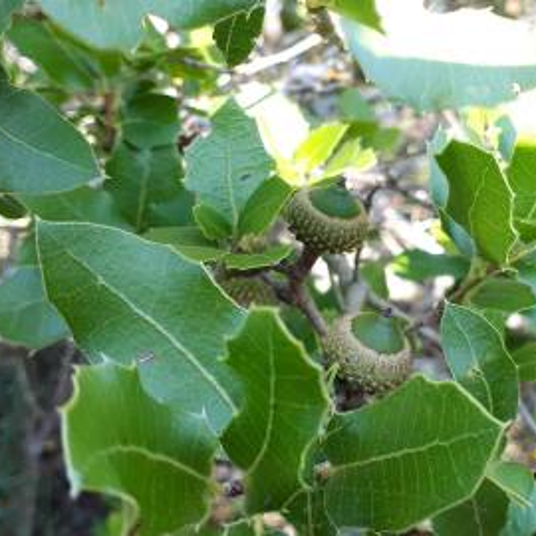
Looking at this photo, is the scaly acorn cap at (x=370, y=350) or the green leaf at (x=143, y=312) farther from where the picture was taken?

the scaly acorn cap

Check if the stem at (x=298, y=288) is closer to camera than pixel (x=495, y=86).

no

Checking: how far is the scaly acorn cap at (x=370, y=350) from the green leaf at (x=143, y=312), in centimetres?

5.4 centimetres

Range to pixel (x=207, y=4), in centimetres?

22.2 centimetres

distance camera pixel (x=175, y=215)
[centimetres]

30.0 centimetres

What is the depth value of pixel (x=201, y=157), in centimetres?

26.3 centimetres

